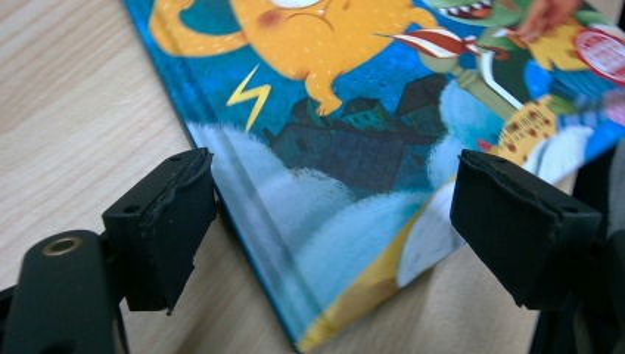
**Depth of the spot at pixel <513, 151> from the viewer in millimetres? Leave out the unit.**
120

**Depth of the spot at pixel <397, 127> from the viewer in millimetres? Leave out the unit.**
115

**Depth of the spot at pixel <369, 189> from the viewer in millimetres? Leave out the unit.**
103

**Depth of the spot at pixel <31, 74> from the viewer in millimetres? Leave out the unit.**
114

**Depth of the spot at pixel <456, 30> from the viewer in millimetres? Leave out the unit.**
147

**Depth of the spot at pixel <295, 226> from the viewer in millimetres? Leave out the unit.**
95

